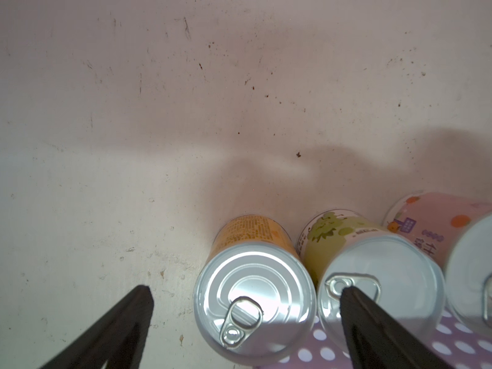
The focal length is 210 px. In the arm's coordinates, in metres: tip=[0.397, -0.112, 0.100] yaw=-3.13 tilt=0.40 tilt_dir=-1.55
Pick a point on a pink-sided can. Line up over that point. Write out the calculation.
Pink-sided can: at (478, 237)
Where the gripper would land: (245, 266)
Error right in the image ~ 0.136 m
Error up in the image ~ 0.018 m
Image right, in the arm's axes = (cos(yaw), sin(yaw)) = (cos(-3.13), sin(-3.13)) = (-1.000, -0.012)
Image up, in the arm's axes = (-sin(yaw), cos(yaw)) = (0.012, -1.000)
Move = error right * image right + error up * image up = 0.136 * (-1.000, -0.012) + 0.018 * (0.012, -1.000) = (-0.136, -0.020) m
Target = tip + move = (0.397, -0.112) + (-0.136, -0.020) = (0.261, -0.132) m
Length of the move = sqrt((-0.136)**2 + (-0.020)**2) = 0.137 m
Lined up before the move (within 0.02 m)? 0.137 >= 0.02, so no
